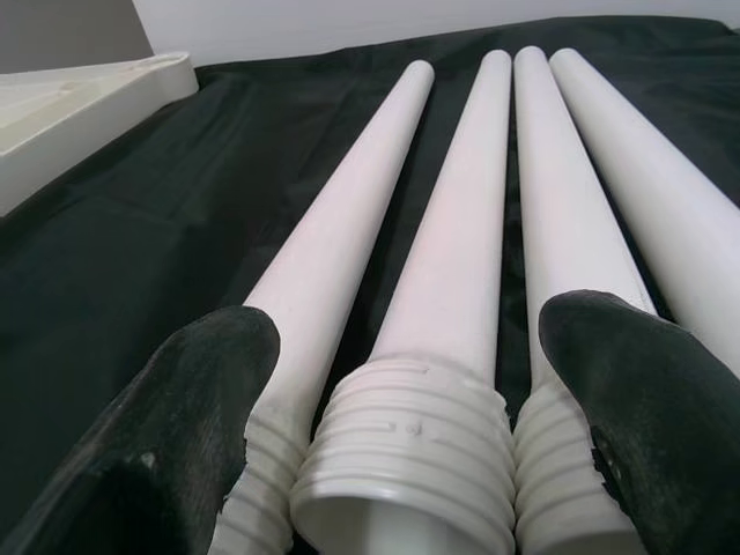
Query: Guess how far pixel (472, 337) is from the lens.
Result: Roughly 5.1 inches.
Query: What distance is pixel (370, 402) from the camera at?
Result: I'd estimate 4.1 inches.
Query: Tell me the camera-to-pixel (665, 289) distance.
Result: Somewhere near 6.1 inches.
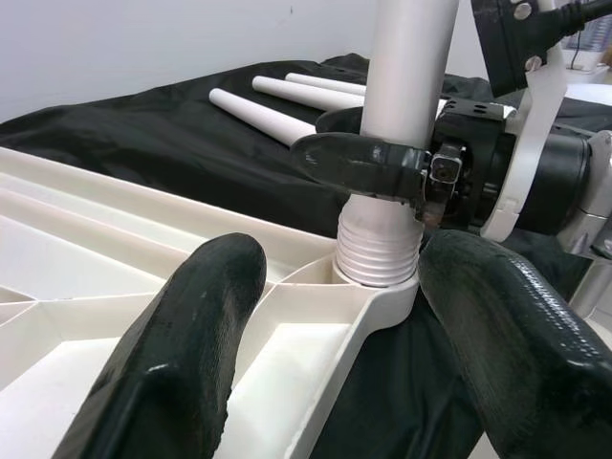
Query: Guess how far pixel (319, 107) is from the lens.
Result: Roughly 22.1 inches.
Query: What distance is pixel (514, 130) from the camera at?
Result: I'd estimate 6.4 inches.
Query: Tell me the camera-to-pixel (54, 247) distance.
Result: Somewhere near 12.1 inches.
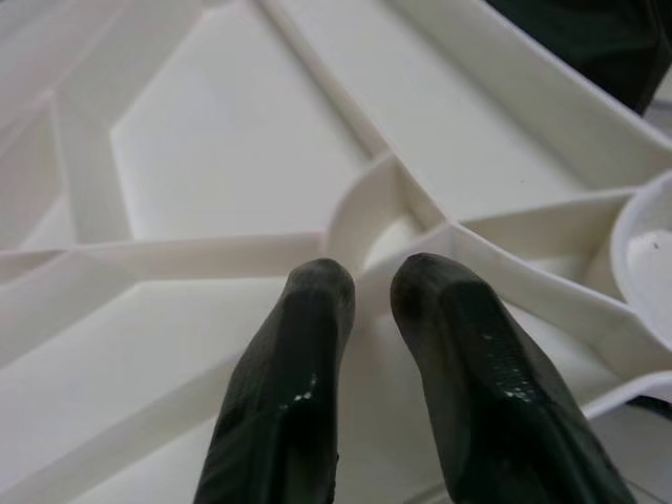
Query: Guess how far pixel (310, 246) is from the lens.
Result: Roughly 4.6 inches.
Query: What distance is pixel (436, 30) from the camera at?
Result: I'd estimate 6.3 inches.
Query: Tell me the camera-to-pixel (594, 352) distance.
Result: Somewhere near 3.6 inches.
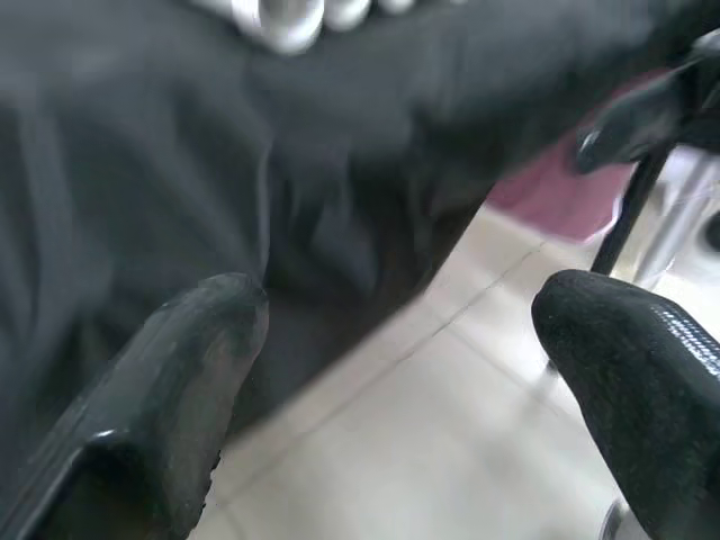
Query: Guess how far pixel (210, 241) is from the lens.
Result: Roughly 6.2 inches.
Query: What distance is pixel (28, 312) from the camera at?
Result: I'd estimate 5.2 inches.
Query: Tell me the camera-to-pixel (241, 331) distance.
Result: Somewhere near 3.3 inches.
